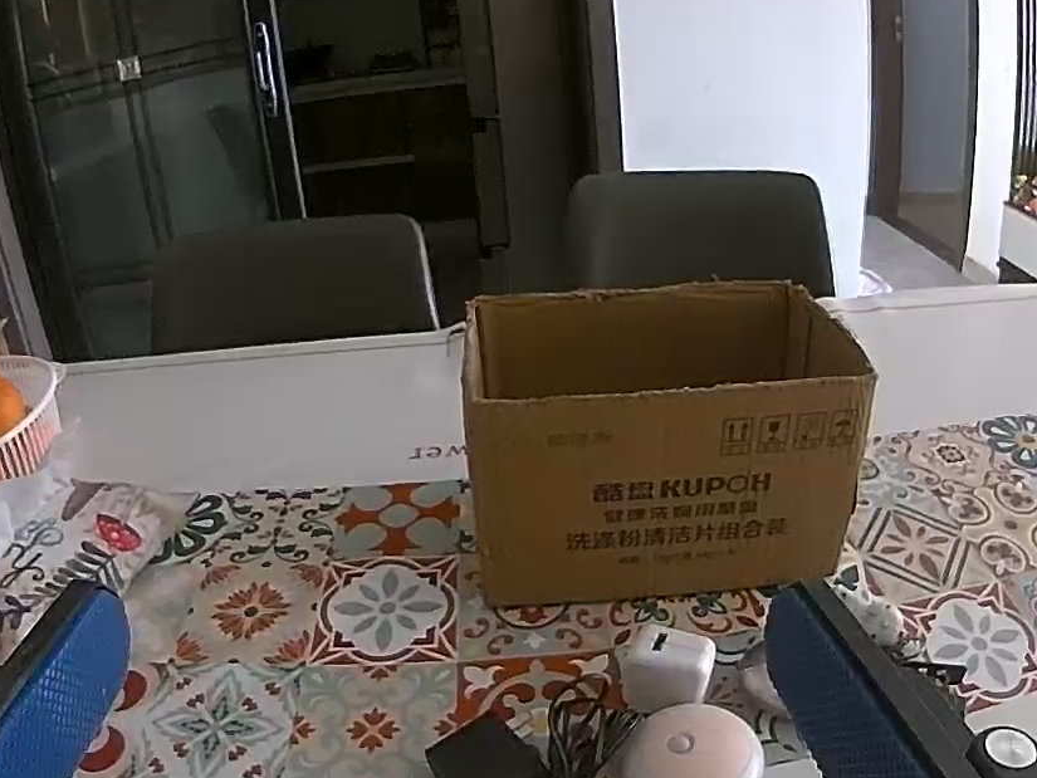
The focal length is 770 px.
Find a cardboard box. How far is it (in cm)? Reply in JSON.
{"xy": [675, 440], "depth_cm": 40.5}
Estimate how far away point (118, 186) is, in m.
1.78
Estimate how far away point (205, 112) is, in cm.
169.2
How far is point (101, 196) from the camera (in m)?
1.79
